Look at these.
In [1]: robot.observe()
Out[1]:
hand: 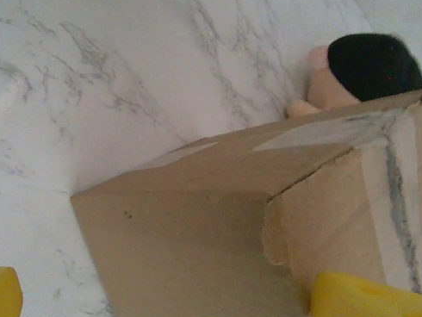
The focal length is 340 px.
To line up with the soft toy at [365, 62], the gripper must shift right.
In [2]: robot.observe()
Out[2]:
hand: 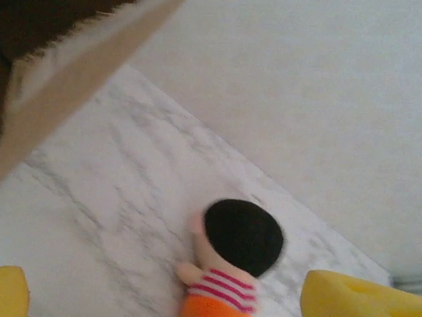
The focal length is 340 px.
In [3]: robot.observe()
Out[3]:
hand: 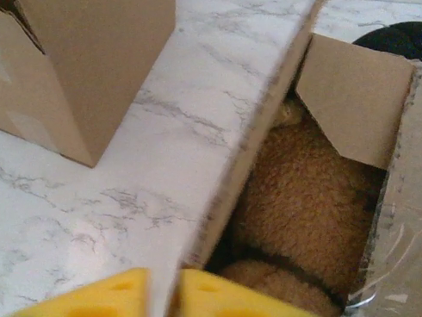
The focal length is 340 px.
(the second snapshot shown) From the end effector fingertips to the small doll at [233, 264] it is 30.2 centimeters.
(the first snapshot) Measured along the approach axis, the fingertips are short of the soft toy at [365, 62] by 27.1 centimeters.
